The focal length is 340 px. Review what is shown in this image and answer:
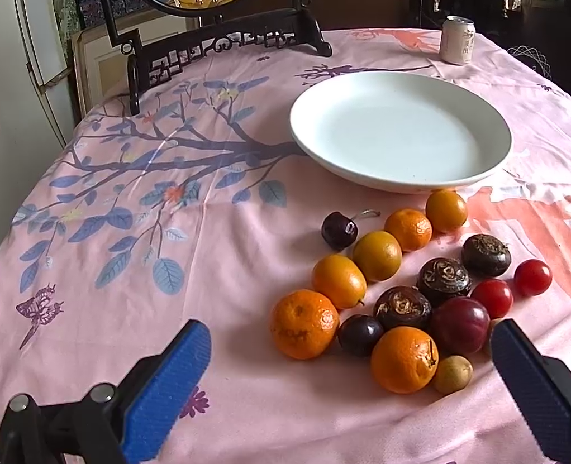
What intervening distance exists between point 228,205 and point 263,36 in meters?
0.46

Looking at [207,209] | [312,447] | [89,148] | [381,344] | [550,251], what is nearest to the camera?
[312,447]

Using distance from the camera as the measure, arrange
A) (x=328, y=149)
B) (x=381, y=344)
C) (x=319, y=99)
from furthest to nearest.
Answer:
(x=319, y=99) → (x=328, y=149) → (x=381, y=344)

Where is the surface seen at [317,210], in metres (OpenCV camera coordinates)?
(0.029, -0.020, 0.314)

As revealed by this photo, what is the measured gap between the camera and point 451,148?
0.35m

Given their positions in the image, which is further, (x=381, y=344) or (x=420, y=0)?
(x=420, y=0)

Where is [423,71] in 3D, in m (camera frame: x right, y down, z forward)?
(0.229, -0.280, 0.512)

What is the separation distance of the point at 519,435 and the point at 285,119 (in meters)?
0.42

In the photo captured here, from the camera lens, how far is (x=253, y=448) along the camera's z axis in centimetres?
17.8

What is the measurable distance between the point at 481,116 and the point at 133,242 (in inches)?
16.80

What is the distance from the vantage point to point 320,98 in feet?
1.36

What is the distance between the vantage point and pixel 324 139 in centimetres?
37.8

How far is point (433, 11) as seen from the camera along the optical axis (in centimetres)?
101.2

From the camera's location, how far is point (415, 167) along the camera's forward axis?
0.33 meters

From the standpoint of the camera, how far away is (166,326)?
25.0 cm

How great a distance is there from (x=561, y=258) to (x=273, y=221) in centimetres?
26.7

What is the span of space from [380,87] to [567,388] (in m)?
0.46

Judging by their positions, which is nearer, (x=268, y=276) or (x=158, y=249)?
(x=268, y=276)

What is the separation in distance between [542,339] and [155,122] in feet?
1.81

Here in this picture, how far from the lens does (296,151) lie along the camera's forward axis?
0.38 meters

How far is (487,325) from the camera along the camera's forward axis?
18.7 cm

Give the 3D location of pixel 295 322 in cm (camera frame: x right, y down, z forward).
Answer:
(0.5, 5.6, 20.7)

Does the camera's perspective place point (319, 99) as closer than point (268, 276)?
No
